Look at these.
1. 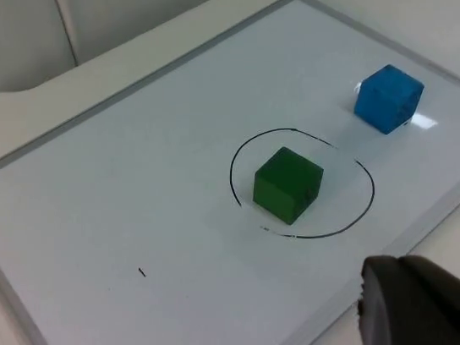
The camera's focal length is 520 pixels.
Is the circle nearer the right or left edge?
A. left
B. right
B
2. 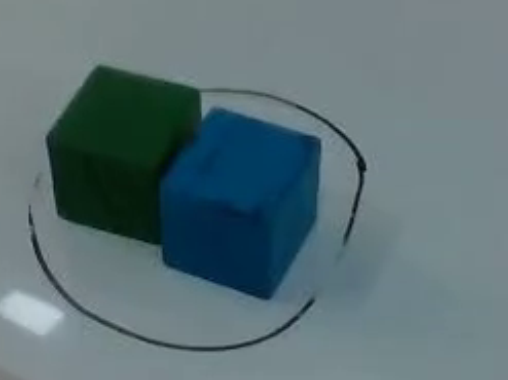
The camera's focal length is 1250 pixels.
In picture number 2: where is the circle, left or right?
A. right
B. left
B
